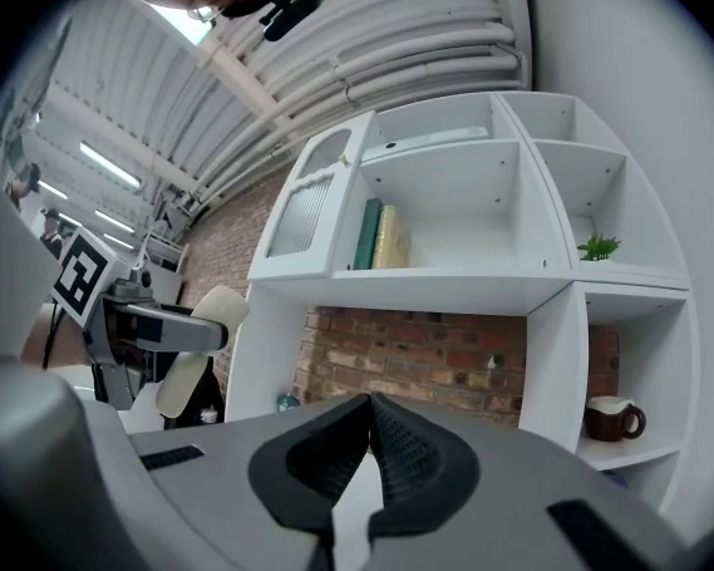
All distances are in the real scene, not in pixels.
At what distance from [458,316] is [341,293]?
0.357 metres

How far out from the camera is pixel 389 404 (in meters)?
0.087

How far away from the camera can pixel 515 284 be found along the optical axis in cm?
23.6

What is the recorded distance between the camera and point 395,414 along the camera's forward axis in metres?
0.076

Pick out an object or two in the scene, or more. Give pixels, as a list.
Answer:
- plant [600, 245]
- mug [615, 417]
- fan [221, 309]

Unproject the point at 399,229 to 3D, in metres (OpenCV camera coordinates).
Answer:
(0.116, -0.157, 0.507)

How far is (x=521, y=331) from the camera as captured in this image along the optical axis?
420 millimetres

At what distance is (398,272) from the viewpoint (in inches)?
12.18

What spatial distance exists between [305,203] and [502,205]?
58.2 centimetres

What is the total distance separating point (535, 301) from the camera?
0.276 metres

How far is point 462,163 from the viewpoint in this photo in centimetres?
38.8

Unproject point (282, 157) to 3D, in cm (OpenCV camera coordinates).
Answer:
(-71.6, -122.9, 159.2)

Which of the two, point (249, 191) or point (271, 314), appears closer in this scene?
point (271, 314)

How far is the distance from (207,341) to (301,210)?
0.458m

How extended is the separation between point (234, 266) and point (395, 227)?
4.549 ft

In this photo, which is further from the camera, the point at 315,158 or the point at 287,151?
the point at 287,151

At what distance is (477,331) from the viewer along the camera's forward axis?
1.585ft

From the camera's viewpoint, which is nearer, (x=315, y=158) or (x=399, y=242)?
(x=399, y=242)
